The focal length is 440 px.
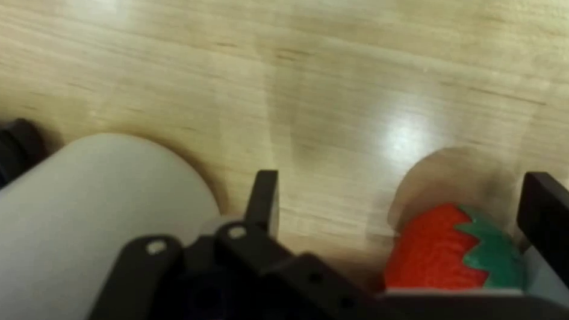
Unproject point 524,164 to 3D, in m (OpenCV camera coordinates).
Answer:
(0.089, 0.002, 0.158)

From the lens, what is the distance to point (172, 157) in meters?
0.195

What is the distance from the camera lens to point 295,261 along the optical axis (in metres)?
0.096

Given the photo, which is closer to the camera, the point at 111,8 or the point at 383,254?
the point at 111,8

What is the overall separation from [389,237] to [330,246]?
0.028 metres

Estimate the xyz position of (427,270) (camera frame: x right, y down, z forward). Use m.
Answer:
(0.050, 0.038, 0.152)

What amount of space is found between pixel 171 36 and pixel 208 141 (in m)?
0.047

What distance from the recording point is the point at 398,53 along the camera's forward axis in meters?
0.150

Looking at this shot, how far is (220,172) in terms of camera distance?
202mm

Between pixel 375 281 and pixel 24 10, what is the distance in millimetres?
191

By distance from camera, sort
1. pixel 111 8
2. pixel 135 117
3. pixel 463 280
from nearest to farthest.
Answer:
pixel 463 280 → pixel 111 8 → pixel 135 117

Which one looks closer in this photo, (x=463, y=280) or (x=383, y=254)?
(x=463, y=280)

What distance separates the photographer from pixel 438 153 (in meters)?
0.166

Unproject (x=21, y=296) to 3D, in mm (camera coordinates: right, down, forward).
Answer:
(-69, 36, 125)

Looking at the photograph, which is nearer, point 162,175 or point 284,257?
point 284,257

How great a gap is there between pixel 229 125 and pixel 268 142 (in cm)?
1.8

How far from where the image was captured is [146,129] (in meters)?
0.200

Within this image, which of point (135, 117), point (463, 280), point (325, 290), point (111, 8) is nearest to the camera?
point (325, 290)

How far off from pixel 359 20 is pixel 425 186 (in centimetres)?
7.2

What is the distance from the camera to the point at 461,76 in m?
0.148

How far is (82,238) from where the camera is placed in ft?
0.480

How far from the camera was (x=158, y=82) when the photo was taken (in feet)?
0.607

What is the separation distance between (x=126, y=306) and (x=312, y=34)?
0.106 metres
